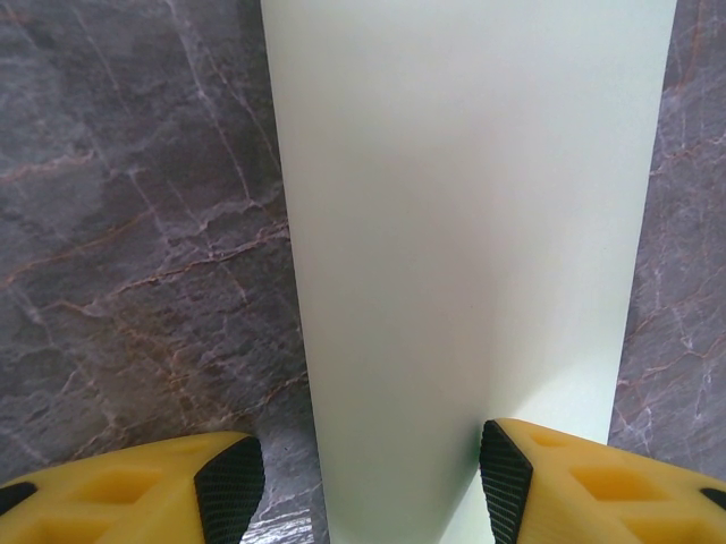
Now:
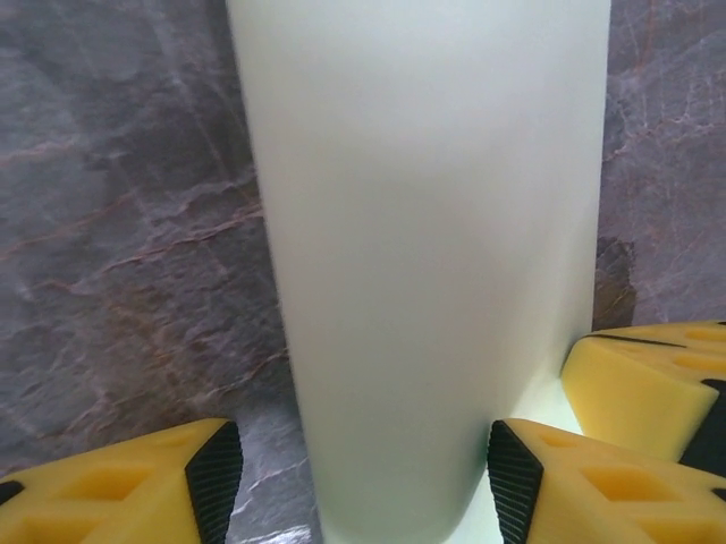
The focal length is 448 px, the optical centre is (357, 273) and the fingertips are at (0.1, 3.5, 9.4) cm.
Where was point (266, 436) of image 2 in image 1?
[280, 462]
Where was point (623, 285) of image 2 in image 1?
[649, 309]
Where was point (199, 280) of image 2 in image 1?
[216, 302]
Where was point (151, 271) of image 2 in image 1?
[167, 293]
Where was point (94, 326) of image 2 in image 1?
[106, 350]
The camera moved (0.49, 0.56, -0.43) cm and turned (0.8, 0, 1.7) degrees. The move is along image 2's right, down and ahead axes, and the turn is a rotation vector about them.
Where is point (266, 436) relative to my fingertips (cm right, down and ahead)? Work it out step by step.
Match in image 1: (280, 462)
Lens distortion: small
Without the rotation = (280, 462) rotated by (-0.8, 0, -1.7) degrees = (285, 472)
Disparity in y = 472 − 436 = 36 px
Pixels from centre = 472 − 273 = 199 px
Depth = (focal length × move down − pixels from centre × move ahead) / disparity = (448 × 0.56 − 199 × (-0.43)) / 36 = (250.88 − (-85.57)) / 36 = 336.45 / 36 = 9.3 cm
Right of the camera = (x − centre x) × depth / focal length = (266 − 357) × 9.3 / 448 = -1.9 cm
Down from the camera = (y − centre y) × depth / focal length = (436 − 273) × 9.3 / 448 = 3.4 cm
Offset = (right, down, depth) − fingertips = (-1.9, 3.4, 9.3) − (0.1, 3.5, 9.4) = (-2.0, -0.1, -0.1) cm
Is that point where the fingertips would close? maybe
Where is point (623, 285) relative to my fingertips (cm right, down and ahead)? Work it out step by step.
Match in image 1: (649, 309)
Lens distortion: small
Without the rotation = (649, 309) rotated by (-0.8, 0, -1.7) degrees = (650, 307)
Disparity in x = 650 − 623 = 27 px
Pixels from centre = 650 − 357 = 293 px
Depth = (focal length × move right − pixels from centre × move ahead) / disparity = (448 × 0.49 − 293 × (-0.43)) / 27 = (219.52 − (-125.99)) / 27 = 345.51 / 27 = 12.8 cm
Right of the camera = (x − centre x) × depth / focal length = (623 − 357) × 12.8 / 448 = 7.6 cm
Down from the camera = (y − centre y) × depth / focal length = (285 − 273) × 12.8 / 448 = 0.3 cm
Offset = (right, down, depth) − fingertips = (7.6, 0.3, 12.8) − (0.1, 3.5, 9.4) = (7.5, -3.2, 3.4) cm
Is that point where the fingertips would close? no
